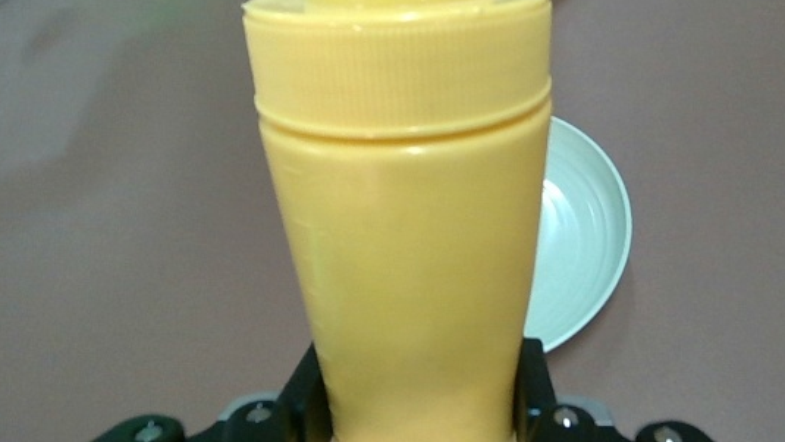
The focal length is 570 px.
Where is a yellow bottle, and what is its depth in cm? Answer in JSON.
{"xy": [401, 65], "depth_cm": 8.6}
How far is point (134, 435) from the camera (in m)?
0.106
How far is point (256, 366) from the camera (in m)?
0.346
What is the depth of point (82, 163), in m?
0.493
